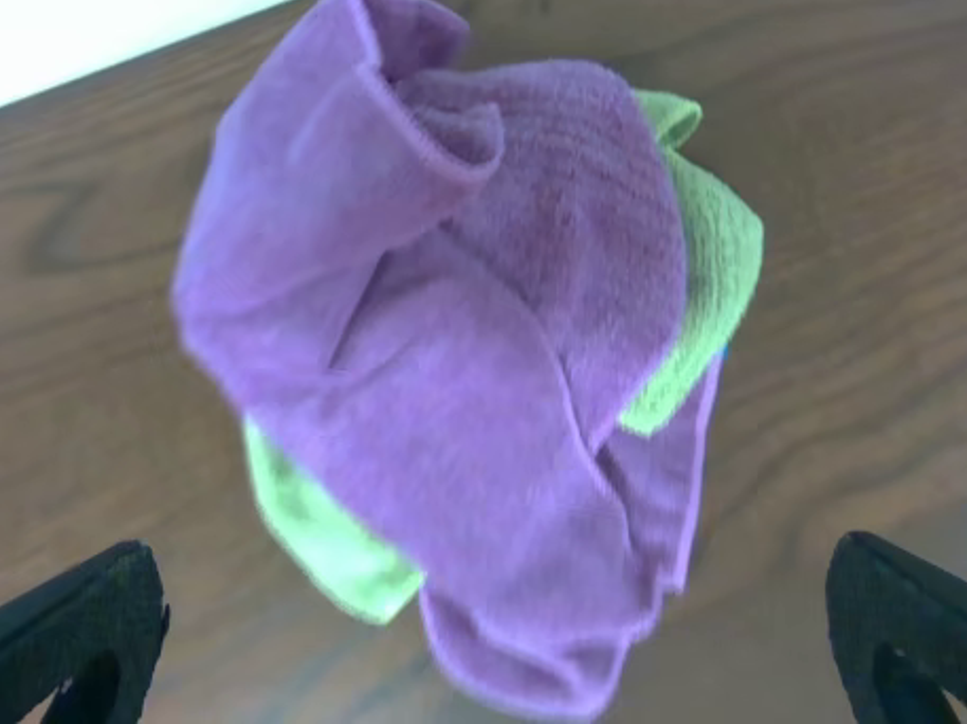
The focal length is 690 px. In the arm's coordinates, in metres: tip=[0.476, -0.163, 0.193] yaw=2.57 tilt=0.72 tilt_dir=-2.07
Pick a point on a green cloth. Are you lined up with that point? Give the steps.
Green cloth: pixel (352, 564)
Spot straight below the gripper: (506, 563)
Offset right in the picture ≈ -0.055 m
Offset up in the picture ≈ -0.001 m
Picture right, in the arm's axes = (cos(yaw), sin(yaw)) = (cos(2.57), sin(2.57)) = (-0.841, 0.541)
Picture up, in the arm's axes = (-sin(yaw), cos(yaw)) = (-0.541, -0.841)
Move = offset right · picture right + offset up · picture up = -0.055 · (-0.841, 0.541) + (-0.001) · (-0.541, -0.841) = (0.047, -0.029) m
New position = tip + move = (0.476, -0.163) + (0.047, -0.029) = (0.523, -0.192) m
Distance to move = √(0.047² + (-0.029)²) = 0.055 m
Lined up (within 0.02 m)? 0.055 ≥ 0.02, so no
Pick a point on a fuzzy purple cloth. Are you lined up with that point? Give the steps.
Fuzzy purple cloth: pixel (428, 291)
Spot straight below the gripper: (506, 563)
Offset right in the picture ≈ -0.025 m
Offset up in the picture ≈ 0.086 m
Picture right, in the arm's axes = (cos(yaw), sin(yaw)) = (cos(2.57), sin(2.57)) = (-0.841, 0.541)
Picture up, in the arm's axes = (-sin(yaw), cos(yaw)) = (-0.541, -0.841)
Move = offset right · picture right + offset up · picture up = -0.025 · (-0.841, 0.541) + 0.086 · (-0.541, -0.841) = (-0.026, -0.086) m
New position = tip + move = (0.476, -0.163) + (-0.026, -0.086) = (0.450, -0.249) m
Distance to move = √((-0.026)² + (-0.086)²) = 0.090 m
Lined up (within 0.02 m)? 0.090 ≥ 0.02, so no
